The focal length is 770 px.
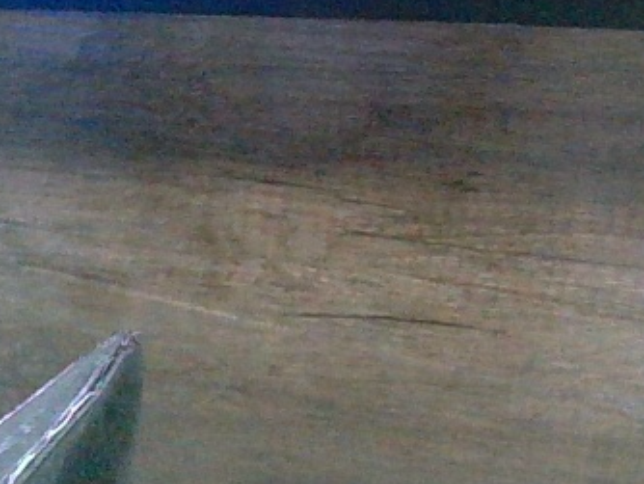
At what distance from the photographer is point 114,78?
0.758 feet

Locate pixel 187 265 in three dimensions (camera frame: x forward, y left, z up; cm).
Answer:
(25.7, 4.3, -0.7)

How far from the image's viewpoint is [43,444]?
0.264 ft

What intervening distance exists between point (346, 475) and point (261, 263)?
0.314 feet

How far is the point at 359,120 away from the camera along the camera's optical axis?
22.1cm

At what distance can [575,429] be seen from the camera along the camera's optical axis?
0.262m

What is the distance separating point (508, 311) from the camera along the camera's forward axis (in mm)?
243

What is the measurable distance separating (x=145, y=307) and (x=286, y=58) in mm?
103

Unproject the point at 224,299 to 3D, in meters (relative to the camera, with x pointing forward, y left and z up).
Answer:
(0.261, 0.032, -0.019)

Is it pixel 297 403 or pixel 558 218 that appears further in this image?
pixel 297 403

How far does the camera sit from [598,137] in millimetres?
209

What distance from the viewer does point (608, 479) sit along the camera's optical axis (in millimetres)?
272

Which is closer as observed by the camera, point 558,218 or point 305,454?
point 558,218

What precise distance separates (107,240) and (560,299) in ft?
0.483

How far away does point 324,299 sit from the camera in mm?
254

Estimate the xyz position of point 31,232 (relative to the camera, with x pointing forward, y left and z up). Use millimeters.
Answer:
(263, 95, 4)

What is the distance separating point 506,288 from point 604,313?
3.2cm

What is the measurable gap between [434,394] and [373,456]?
0.039m

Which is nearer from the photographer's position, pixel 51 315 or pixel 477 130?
pixel 477 130

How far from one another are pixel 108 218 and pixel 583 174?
0.149 m

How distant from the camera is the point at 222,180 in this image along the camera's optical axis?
9.44 inches
